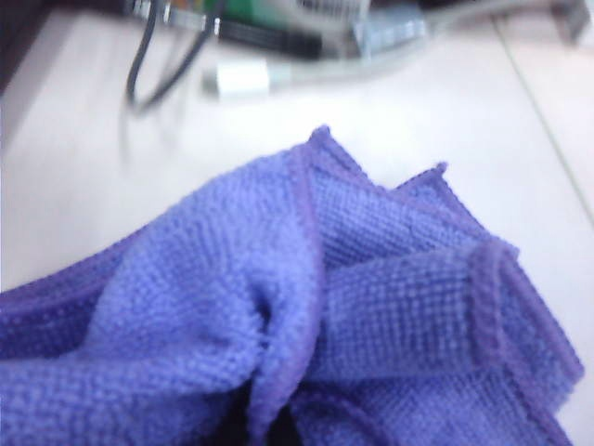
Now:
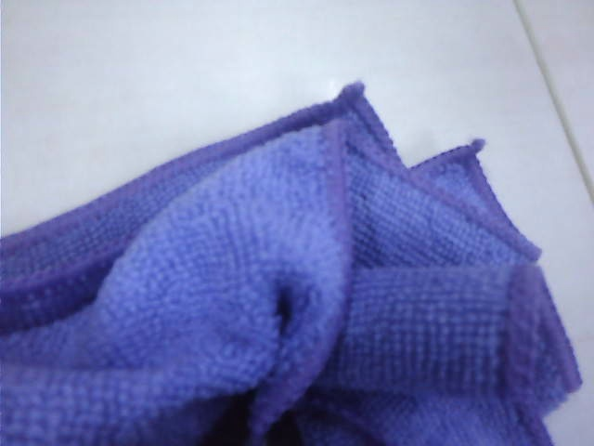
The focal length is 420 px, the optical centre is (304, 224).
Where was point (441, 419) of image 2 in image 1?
moved
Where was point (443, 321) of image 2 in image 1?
moved
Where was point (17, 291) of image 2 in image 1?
moved
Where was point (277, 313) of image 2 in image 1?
moved
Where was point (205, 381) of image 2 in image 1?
moved
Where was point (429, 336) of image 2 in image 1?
moved
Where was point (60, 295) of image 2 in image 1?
moved
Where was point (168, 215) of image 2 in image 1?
moved
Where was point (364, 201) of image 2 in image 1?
moved
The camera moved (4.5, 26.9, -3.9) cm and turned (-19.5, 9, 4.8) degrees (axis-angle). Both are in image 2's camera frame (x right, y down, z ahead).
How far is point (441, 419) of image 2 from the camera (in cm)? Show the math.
Same point in image 1: it moved, so can't triangulate
Depth ~ 9.6 cm
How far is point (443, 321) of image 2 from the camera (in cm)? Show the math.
Same point in image 1: it moved, so can't triangulate
Depth ~ 7.0 cm
